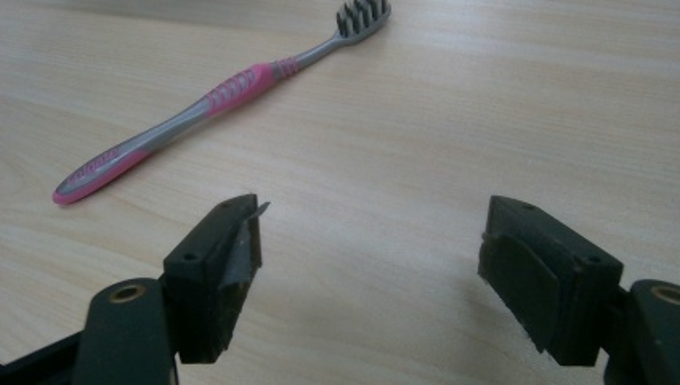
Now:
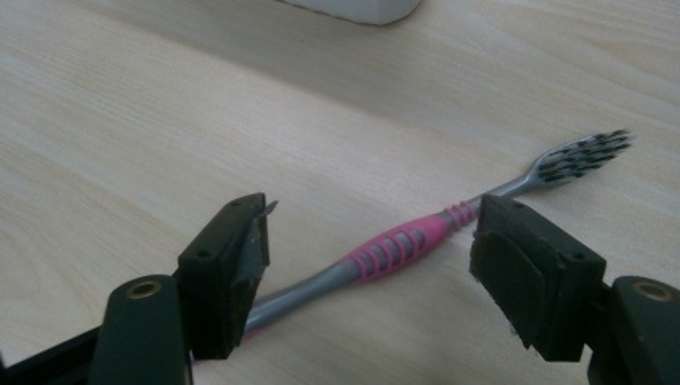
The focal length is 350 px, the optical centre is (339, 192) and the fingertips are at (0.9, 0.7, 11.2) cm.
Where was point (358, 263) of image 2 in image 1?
[212, 101]
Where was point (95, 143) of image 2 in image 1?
[42, 81]
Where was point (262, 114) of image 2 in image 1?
[162, 43]
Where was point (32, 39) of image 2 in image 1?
[5, 30]
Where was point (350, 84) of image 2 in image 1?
[221, 15]
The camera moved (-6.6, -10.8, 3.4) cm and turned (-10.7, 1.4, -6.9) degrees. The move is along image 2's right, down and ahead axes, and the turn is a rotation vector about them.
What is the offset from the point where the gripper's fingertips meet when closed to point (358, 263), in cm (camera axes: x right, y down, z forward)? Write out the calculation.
Same point in image 1: (212, 101)
Lens distortion: small
Corrected for the turn = (212, 101) rotated by (10.7, -1.4, 6.9) degrees = (209, 9)
Parallax in y = 9 - 263 = -254 px
Pixels from centre = 9 - 192 = -183 px
Depth = (focal length × move down - pixels from centre × move ahead) / parallax = (350 × (-10.8) - (-183) × 3.4) / (-254) = (-3780 - (-622.2)) / (-254) = -3157.8 / (-254) = 12.4 cm
Right of the camera = (x - centre x) × depth / focal length = (358 - 339) × 12.4 / 350 = 0.7 cm
Down from the camera = (y - centre y) × depth / focal length = (263 - 192) × 12.4 / 350 = 2.5 cm
Offset = (right, down, depth) - fingertips = (0.7, 2.5, 12.4) - (0.9, 0.7, 11.2) = (-0.2, 1.8, 1.2) cm
Between the fingers? no
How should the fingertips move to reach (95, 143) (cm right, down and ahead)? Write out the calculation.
Same point in image 1: (42, 81)
Lens distortion: small
Corrected for the turn = (42, 81) rotated by (10.7, -1.4, 6.9) degrees = (19, -41)
Parallax in y = -41 - 143 = -184 px
Pixels from centre = -41 - 192 = -233 px
Depth = (focal length × move down - pixels from centre × move ahead) / parallax = (350 × (-10.8) - (-233) × 3.4) / (-184) = (-3780 - (-792.2)) / (-184) = -2987.8 / (-184) = 16.2 cm
Right of the camera = (x - centre x) × depth / focal length = (95 - 339) × 16.2 / 350 = -11.3 cm
Down from the camera = (y - centre y) × depth / focal length = (143 - 192) × 16.2 / 350 = -2.3 cm
Offset = (right, down, depth) - fingertips = (-11.3, -2.3, 16.2) - (0.9, 0.7, 11.2) = (-12.2, -3.0, 5.0) cm
Between the fingers? no
